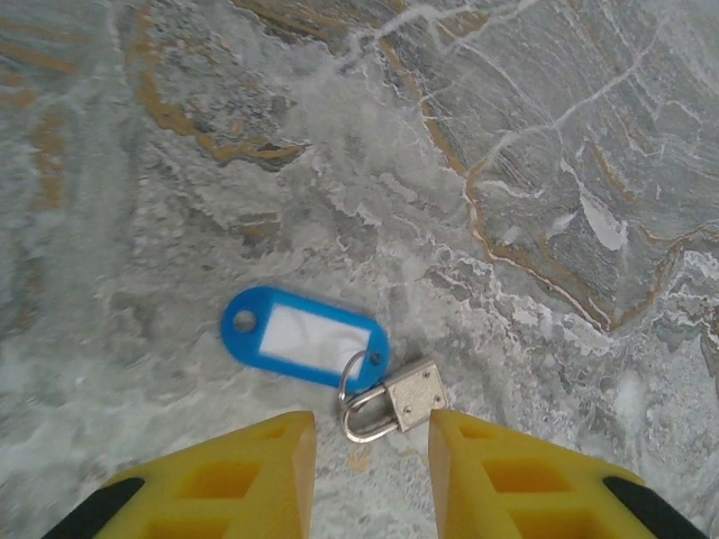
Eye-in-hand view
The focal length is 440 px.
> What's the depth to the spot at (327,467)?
129 millimetres
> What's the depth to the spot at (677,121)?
178 millimetres
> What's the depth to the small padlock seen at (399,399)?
130 millimetres
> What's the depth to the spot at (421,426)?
139 millimetres
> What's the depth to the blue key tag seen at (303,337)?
126 millimetres
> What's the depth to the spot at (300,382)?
126 millimetres
